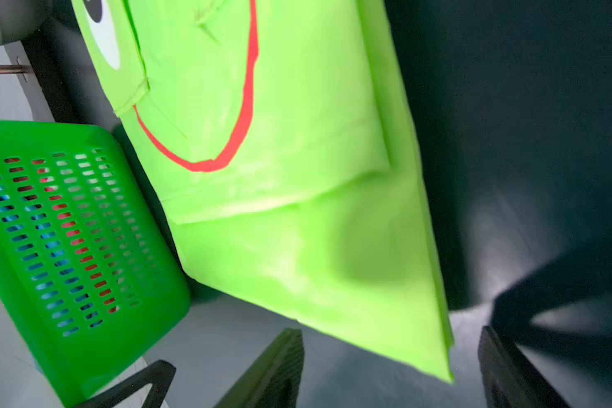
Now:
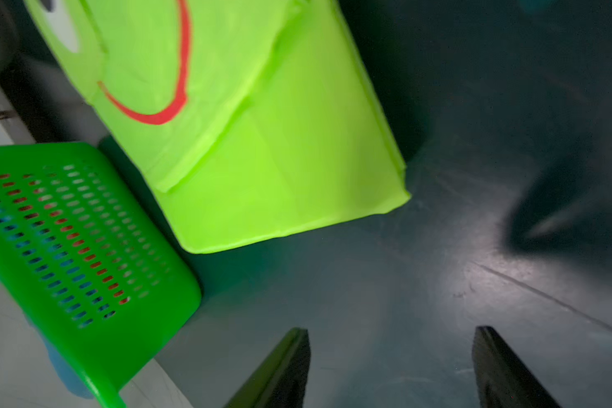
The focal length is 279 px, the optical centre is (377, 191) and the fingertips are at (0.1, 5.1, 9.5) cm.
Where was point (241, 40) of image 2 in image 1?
[305, 162]
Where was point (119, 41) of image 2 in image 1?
[165, 88]
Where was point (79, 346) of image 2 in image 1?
[58, 356]
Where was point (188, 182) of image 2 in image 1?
[205, 226]
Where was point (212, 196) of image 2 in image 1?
[228, 249]
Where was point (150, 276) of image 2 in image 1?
[145, 285]
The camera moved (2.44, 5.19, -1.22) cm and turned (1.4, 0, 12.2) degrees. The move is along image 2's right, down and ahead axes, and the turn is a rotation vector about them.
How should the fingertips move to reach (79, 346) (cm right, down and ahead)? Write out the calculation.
Match in image 1: (58, 356)
Lens distortion: small
With the camera's turn undone = (58, 356) rotated by (-1.4, 0, -12.2) degrees = (96, 431)
Disparity in y = 431 − 346 = 85 px
Pixels from centre = 431 − 191 = 240 px
Depth = (focal length × move down − pixels from centre × move ahead) / disparity = (279 × 5.19 − 240 × (-1.22)) / 85 = (1448.01 − (-292.8)) / 85 = 1740.81 / 85 = 20.5 cm
Right of the camera ≈ -22.1 cm
Down from the camera ≈ 10.7 cm
From the fingertips = (right, down, depth) − fingertips = (-22.1, 10.7, 20.5) − (0.1, 5.1, 9.5) = (-22.2, 5.6, 11.0) cm
Would the fingertips close on that exact spot? no
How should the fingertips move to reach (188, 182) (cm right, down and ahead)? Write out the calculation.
Match in image 1: (205, 226)
Lens distortion: small
With the camera's turn undone = (205, 226) rotated by (-1.4, 0, -12.2) degrees = (216, 269)
Disparity in y = 269 − 182 = 87 px
Pixels from centre = 269 − 191 = 78 px
Depth = (focal length × move down − pixels from centre × move ahead) / disparity = (279 × 5.19 − 78 × (-1.22)) / 87 = (1448.01 − (-95.16)) / 87 = 1543.17 / 87 = 17.7 cm
Right of the camera ≈ -12.1 cm
Down from the camera ≈ -0.5 cm
From the fingertips = (right, down, depth) − fingertips = (-12.1, -0.5, 17.7) − (0.1, 5.1, 9.5) = (-12.2, -5.6, 8.2) cm
Would the fingertips close on that exact spot? no
